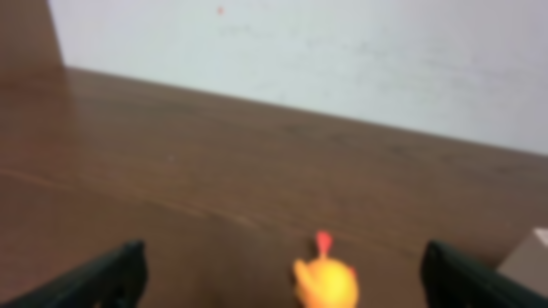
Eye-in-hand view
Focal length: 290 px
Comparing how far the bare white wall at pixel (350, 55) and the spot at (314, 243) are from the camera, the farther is the bare white wall at pixel (350, 55).
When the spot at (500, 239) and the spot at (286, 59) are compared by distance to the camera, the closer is the spot at (500, 239).
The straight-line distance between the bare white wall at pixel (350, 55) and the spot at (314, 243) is 372 mm.
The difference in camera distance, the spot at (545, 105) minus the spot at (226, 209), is 191 mm.
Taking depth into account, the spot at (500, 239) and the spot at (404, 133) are 271 mm apart.
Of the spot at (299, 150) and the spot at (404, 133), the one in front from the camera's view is the spot at (299, 150).
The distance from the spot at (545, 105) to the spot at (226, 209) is 625 mm.
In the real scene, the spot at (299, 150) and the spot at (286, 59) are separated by 198 mm, point to point.
